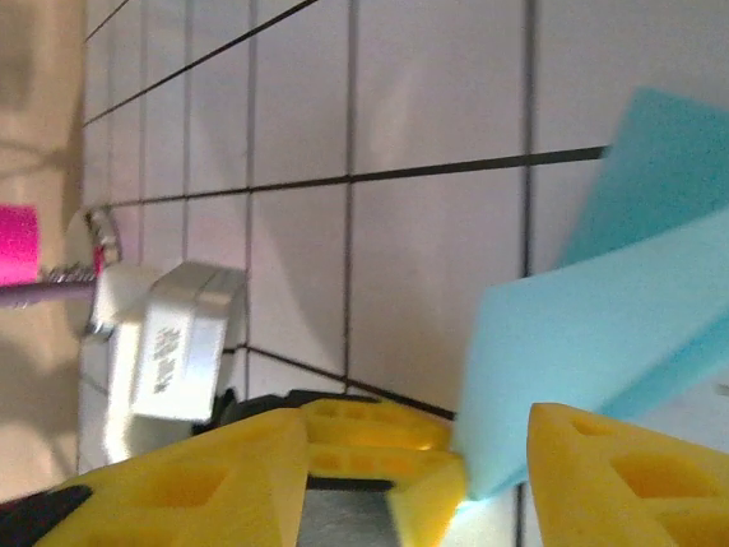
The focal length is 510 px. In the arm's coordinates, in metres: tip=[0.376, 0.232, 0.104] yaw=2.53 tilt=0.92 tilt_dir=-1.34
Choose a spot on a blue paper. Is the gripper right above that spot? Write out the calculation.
Blue paper: pixel (686, 273)
Spot straight below the gripper: (615, 372)
Gap right in the image: about 0.023 m
Gap up in the image: about 0.030 m
Image right, in the arm's axes = (cos(yaw), sin(yaw)) = (cos(2.53), sin(2.53)) = (-0.819, 0.574)
Image up, in the arm's axes = (-sin(yaw), cos(yaw)) = (-0.574, -0.819)
Move = gap right * image right + gap up * image up = 0.023 * (-0.819, 0.574) + 0.030 * (-0.574, -0.819) = (-0.036, -0.011) m
New position = tip + move = (0.376, 0.232) + (-0.036, -0.011) = (0.340, 0.221) m
Distance to move = sqrt((-0.036)^2 + (-0.011)^2) = 0.038 m
Lined up (within 0.02 m)? 0.038 >= 0.02, so no
